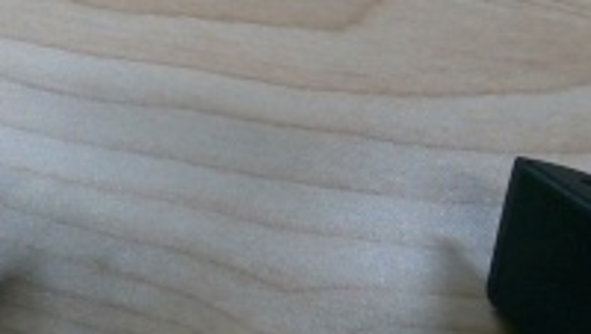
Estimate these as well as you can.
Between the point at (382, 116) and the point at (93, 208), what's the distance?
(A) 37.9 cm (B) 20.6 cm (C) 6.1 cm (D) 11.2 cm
(C)
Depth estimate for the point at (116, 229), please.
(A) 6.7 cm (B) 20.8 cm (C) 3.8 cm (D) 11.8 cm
(D)
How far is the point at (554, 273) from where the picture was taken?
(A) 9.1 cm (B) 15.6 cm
(A)
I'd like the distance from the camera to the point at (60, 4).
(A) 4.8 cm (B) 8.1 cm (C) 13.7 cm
(C)
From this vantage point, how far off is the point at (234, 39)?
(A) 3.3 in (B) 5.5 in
(B)
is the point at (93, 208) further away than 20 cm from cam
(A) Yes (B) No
(B)
